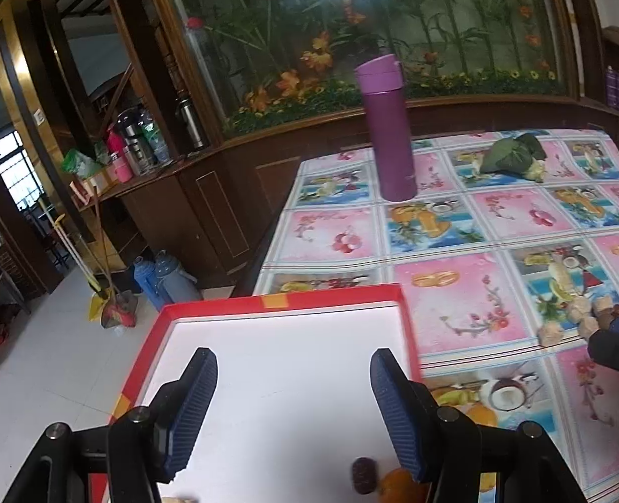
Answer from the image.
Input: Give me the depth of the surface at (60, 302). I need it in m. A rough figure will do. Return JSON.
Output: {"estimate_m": 2.2}
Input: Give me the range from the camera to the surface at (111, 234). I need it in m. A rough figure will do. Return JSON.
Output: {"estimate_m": 1.7}
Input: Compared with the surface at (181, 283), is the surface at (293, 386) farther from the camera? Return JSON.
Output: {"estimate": false}
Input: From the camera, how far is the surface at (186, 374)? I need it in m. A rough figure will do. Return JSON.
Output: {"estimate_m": 0.1}
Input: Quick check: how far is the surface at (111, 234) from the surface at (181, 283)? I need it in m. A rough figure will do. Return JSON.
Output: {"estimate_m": 0.7}
